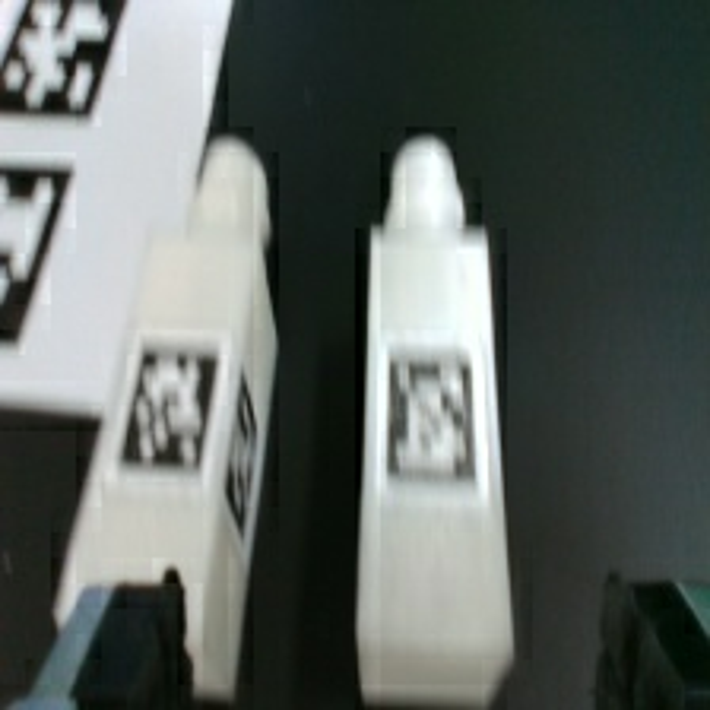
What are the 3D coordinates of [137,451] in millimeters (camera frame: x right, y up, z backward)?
(-48, -13, -110)

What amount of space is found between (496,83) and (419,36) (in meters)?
0.032

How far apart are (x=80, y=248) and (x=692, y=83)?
0.723ft

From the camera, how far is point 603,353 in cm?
15.1

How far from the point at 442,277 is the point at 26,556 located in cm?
11.8

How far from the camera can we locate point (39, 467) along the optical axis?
0.143 m

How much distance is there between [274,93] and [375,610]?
5.09 inches

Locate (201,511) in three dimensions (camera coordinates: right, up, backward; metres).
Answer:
(-0.033, -0.019, -0.105)

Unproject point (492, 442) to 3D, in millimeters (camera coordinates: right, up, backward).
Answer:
(29, -11, -108)

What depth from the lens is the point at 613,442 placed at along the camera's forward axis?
0.463 feet

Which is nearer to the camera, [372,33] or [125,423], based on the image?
[125,423]

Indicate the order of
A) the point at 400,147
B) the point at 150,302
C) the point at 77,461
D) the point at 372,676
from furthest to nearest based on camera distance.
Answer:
the point at 400,147 > the point at 77,461 > the point at 150,302 > the point at 372,676

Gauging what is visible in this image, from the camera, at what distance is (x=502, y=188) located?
0.565 feet

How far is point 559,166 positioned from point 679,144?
0.044 m

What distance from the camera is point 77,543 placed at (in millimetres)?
103

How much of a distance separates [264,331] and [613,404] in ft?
0.330

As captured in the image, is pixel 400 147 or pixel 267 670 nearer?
pixel 267 670

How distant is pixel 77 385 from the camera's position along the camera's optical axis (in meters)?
0.151

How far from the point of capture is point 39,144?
0.183 meters

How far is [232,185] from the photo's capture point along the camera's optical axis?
0.471ft

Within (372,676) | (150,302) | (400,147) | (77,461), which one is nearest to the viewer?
(372,676)

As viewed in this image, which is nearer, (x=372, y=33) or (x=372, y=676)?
(x=372, y=676)

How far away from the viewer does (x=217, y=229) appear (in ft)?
0.443
